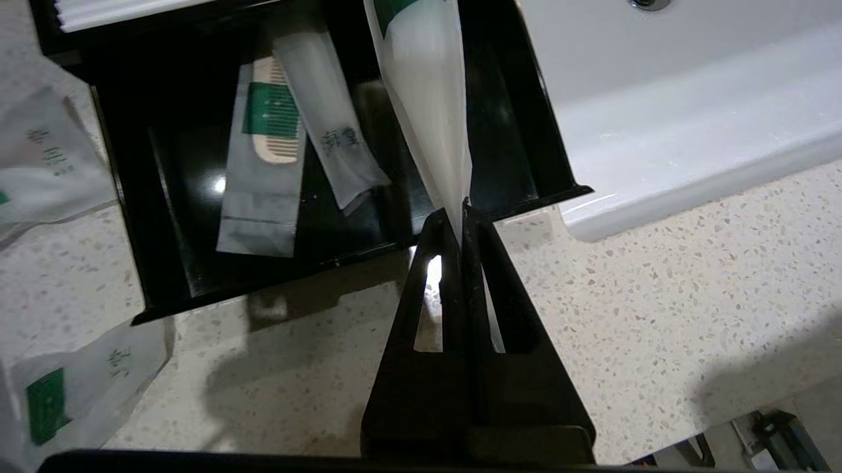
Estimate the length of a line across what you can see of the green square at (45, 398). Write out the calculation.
True span ≈ 2.8 cm
Edge pixels: (42, 376), (51, 438)
Span in pixels = √((51 − 42)² + (438 − 376)²) = 63 px
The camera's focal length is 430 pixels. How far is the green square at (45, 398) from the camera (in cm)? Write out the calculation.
Depth = focal length × true span ÷ span in pixels = 430 × 2.8 ÷ 63 = 19.1 cm
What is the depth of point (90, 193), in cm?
22.2
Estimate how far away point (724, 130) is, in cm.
40.6
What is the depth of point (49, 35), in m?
0.174
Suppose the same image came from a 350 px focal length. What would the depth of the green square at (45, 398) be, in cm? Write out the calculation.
Depth = focal length × true span ÷ span in pixels = 350 × 2.8 ÷ 63 = 15.6 cm
